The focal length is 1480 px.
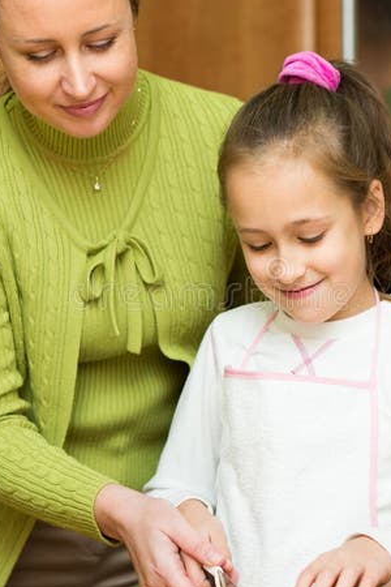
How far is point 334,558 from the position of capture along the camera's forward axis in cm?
119

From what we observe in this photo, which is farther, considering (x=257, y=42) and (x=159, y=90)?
(x=257, y=42)

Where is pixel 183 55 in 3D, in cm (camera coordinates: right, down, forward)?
(-2, -44, 277)

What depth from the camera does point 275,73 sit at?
2.70m

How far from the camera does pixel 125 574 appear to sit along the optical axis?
1.67 metres

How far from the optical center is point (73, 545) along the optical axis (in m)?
1.62

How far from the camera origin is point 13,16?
1.43m

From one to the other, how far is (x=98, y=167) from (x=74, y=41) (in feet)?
0.71

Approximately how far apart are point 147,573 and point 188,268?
0.41 meters

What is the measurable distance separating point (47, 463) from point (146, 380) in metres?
0.21

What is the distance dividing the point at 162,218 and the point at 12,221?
0.17 meters

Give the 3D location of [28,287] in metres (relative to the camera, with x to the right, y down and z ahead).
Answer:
(-0.17, -0.01, 1.55)

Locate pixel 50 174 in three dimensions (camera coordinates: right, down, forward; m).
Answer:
(-0.16, -0.13, 1.59)

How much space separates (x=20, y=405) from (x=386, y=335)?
1.25 ft

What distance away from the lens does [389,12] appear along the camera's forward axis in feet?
8.74

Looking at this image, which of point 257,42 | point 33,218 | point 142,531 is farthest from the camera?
point 257,42

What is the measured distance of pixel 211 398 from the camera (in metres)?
1.54

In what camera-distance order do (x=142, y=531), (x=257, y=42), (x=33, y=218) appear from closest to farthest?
(x=142, y=531) → (x=33, y=218) → (x=257, y=42)

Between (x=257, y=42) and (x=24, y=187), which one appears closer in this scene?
(x=24, y=187)

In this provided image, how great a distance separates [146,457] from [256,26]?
1.27m

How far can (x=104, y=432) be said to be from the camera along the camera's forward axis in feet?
5.27

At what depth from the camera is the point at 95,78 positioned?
1.44 metres
